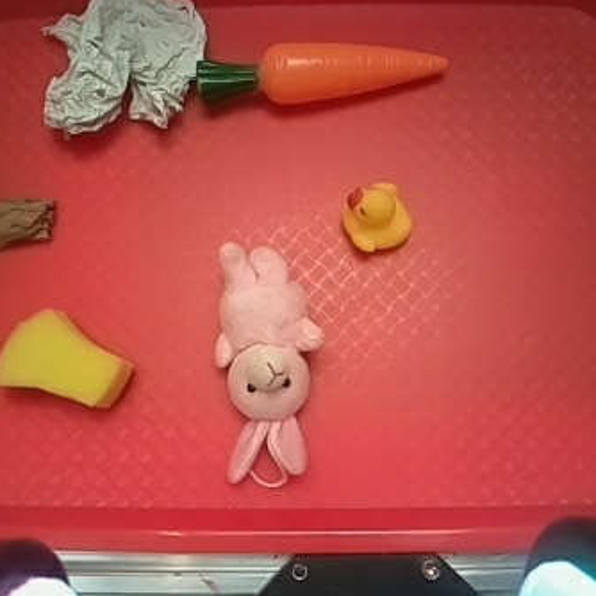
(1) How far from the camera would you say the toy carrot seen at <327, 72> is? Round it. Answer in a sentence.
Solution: Looking through the camera, the toy carrot seen at <327, 72> is about 29 cm away.
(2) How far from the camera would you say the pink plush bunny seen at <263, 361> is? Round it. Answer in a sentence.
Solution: Looking through the camera, the pink plush bunny seen at <263, 361> is about 25 cm away.
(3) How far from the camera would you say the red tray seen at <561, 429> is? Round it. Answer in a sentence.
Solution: Looking through the camera, the red tray seen at <561, 429> is about 28 cm away.
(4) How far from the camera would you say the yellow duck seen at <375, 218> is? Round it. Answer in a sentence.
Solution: Looking through the camera, the yellow duck seen at <375, 218> is about 28 cm away.
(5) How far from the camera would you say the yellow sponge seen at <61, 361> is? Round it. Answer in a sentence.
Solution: Looking through the camera, the yellow sponge seen at <61, 361> is about 26 cm away.
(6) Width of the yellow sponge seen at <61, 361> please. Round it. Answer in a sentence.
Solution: A grasp on the yellow sponge seen at <61, 361> requires a jaw opening of about 3 cm.
